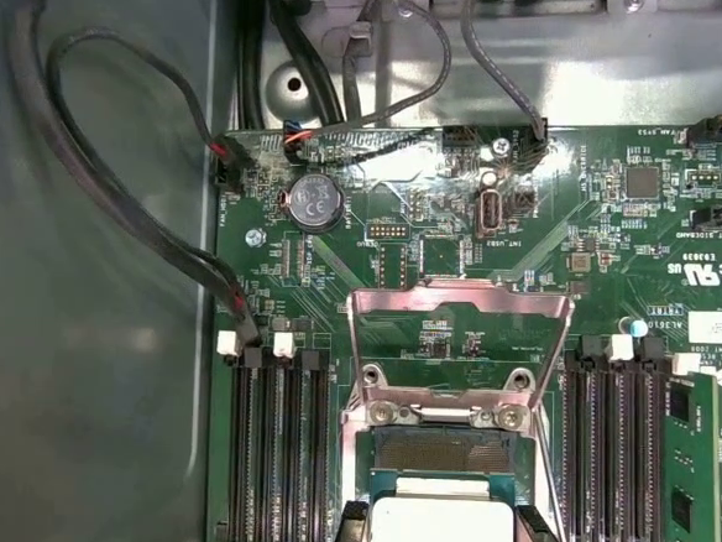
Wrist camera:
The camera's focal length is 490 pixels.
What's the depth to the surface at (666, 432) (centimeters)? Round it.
16 cm
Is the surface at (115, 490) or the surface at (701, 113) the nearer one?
the surface at (115, 490)
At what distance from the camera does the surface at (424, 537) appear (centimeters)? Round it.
14 cm
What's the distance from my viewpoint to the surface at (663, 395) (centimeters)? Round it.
17 cm
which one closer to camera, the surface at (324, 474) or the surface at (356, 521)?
the surface at (356, 521)
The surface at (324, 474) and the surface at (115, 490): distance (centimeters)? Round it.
7 cm
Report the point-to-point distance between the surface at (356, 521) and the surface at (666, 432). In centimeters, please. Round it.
11 cm
